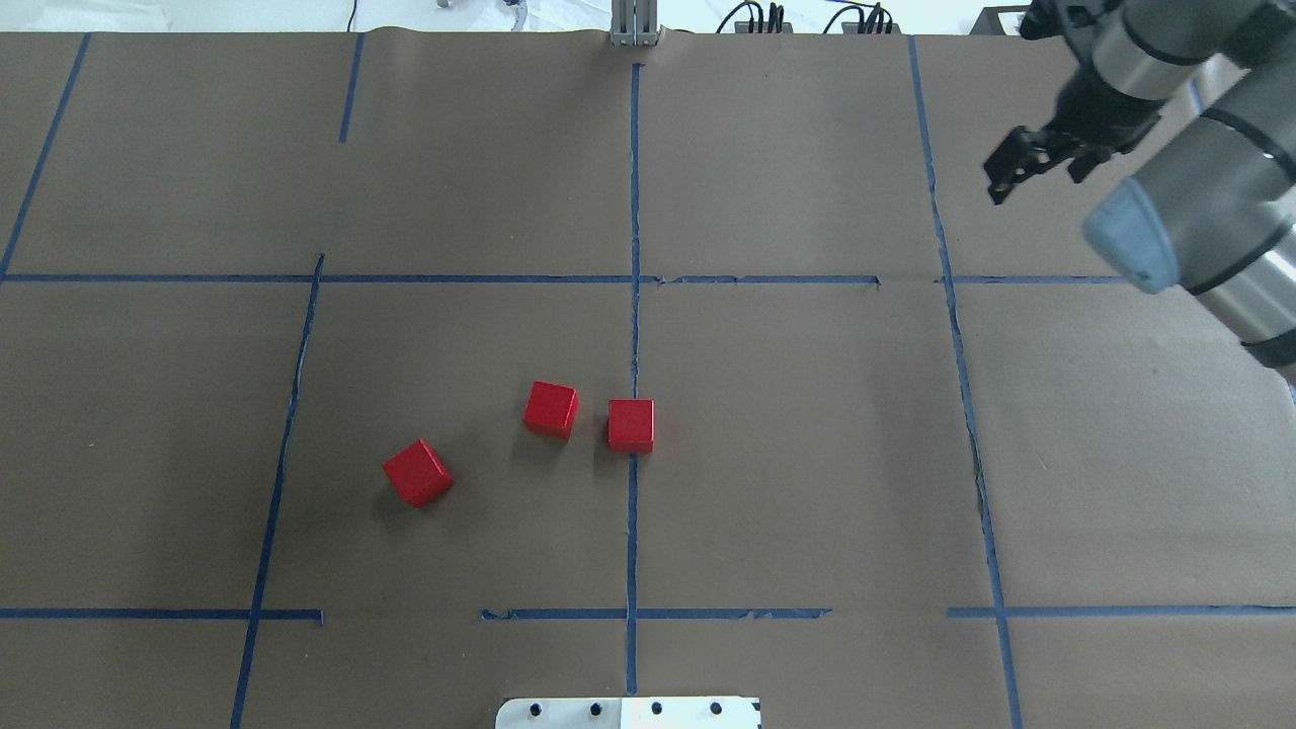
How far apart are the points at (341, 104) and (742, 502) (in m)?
0.767
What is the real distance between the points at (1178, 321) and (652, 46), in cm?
78.6
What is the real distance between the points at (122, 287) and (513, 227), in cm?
49.4
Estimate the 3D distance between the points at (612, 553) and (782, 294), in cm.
37.9
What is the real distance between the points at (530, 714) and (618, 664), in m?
0.099
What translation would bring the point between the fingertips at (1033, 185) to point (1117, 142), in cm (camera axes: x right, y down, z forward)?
0.3, -0.5, -12.7
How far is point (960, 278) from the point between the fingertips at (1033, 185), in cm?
18.6
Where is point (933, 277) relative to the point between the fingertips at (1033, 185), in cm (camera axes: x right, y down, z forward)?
-3.5, 7.4, 17.1
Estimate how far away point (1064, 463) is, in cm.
82.2
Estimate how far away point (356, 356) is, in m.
0.856
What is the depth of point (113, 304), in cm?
88.0
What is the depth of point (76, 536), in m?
0.775
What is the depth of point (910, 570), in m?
0.775
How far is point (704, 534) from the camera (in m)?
0.788
